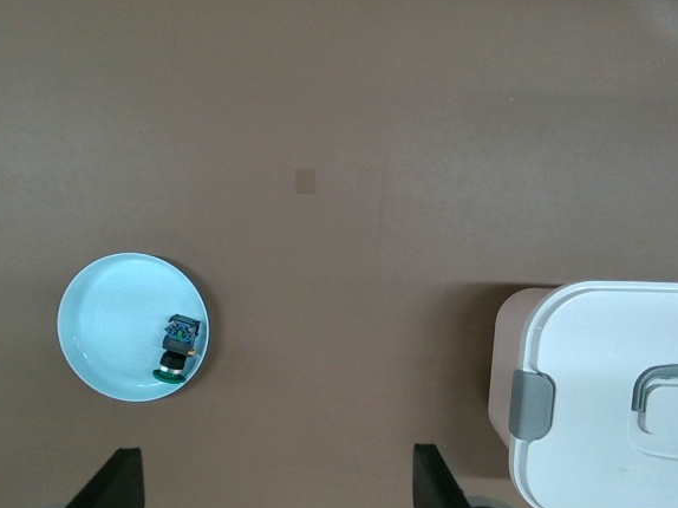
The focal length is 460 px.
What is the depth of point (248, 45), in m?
0.540
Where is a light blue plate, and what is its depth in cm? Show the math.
Location: (118, 304)
Opposite edges: (58, 327), (208, 327)
Apparent size = 208 - 58 = 150 px
Physical size: about 18.4 cm
Depth = focal length * physical size / apparent size = 460 * 18.4 / 150 = 56.4 cm
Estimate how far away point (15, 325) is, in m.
0.578
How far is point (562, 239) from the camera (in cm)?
56.4
